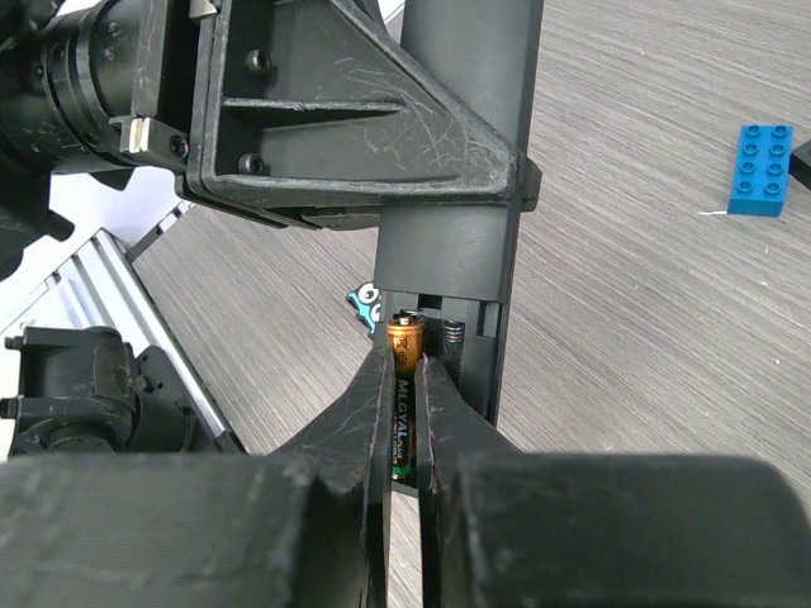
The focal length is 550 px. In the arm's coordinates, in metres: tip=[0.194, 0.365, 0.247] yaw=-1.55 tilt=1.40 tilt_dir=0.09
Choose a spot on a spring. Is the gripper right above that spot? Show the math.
Spring: at (454, 337)
Where the gripper would land: (406, 367)
Error right in the picture ~ 0.015 m
Error up in the picture ~ 0.004 m
Picture right, in the arm's axes = (cos(yaw), sin(yaw)) = (cos(-1.55), sin(-1.55)) = (0.021, -1.000)
Picture up, in the arm's axes = (-sin(yaw), cos(yaw)) = (1.000, 0.021)
Move = error right * picture right + error up * picture up = 0.015 * (0.021, -1.000) + 0.004 * (1.000, 0.021) = (0.004, -0.015) m
Target = tip + move = (0.194, 0.365) + (0.004, -0.015) = (0.198, 0.350) m
Length of the move = sqrt(0.004**2 + (-0.015)**2) = 0.016 m
Lined up (within 0.02 m)? 0.016 < 0.02, so yes
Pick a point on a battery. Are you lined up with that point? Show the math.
Battery: at (404, 345)
Where the gripper would land: (406, 367)
Error right in the picture ~ 0.004 m
Error up in the picture ~ 0.000 m
Picture right, in the arm's axes = (cos(yaw), sin(yaw)) = (cos(-1.55), sin(-1.55)) = (0.021, -1.000)
Picture up, in the arm's axes = (-sin(yaw), cos(yaw)) = (1.000, 0.021)
Move = error right * picture right + error up * picture up = 0.004 * (0.021, -1.000) + 0.000 * (1.000, 0.021) = (0.000, -0.004) m
Target = tip + move = (0.194, 0.365) + (0.000, -0.004) = (0.194, 0.361) m
Length of the move = sqrt(0.000**2 + (-0.004)**2) = 0.004 m
Lined up (within 0.02 m)? 0.004 < 0.02, so yes
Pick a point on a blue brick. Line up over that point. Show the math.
Blue brick: at (762, 167)
Where the gripper would land: (406, 367)
Error right in the picture ~ 0.170 m
Error up in the picture ~ 0.205 m
Picture right, in the arm's axes = (cos(yaw), sin(yaw)) = (cos(-1.55), sin(-1.55)) = (0.021, -1.000)
Picture up, in the arm's axes = (-sin(yaw), cos(yaw)) = (1.000, 0.021)
Move = error right * picture right + error up * picture up = 0.170 * (0.021, -1.000) + 0.205 * (1.000, 0.021) = (0.209, -0.166) m
Target = tip + move = (0.194, 0.365) + (0.209, -0.166) = (0.403, 0.199) m
Length of the move = sqrt(0.209**2 + (-0.166)**2) = 0.267 m
Lined up before the move (within 0.02 m)? 0.267 >= 0.02, so no
